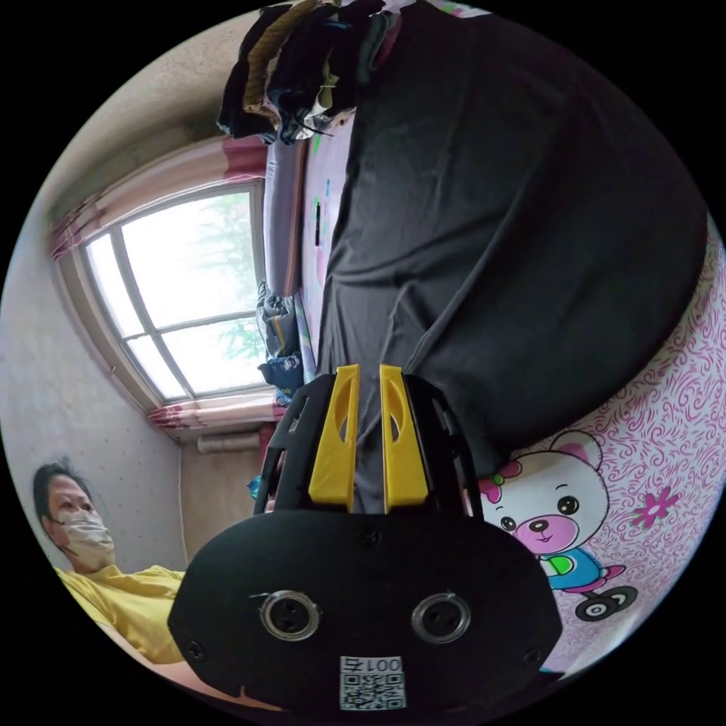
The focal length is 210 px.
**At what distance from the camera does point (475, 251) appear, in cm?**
around 11.3 centimetres

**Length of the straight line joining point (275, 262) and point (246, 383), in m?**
around 1.966 metres

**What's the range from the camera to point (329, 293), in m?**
around 0.508 metres

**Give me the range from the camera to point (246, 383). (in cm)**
around 253.8 centimetres

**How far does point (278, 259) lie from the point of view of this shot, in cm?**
around 107.6 centimetres

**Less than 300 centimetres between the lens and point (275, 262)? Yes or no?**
yes

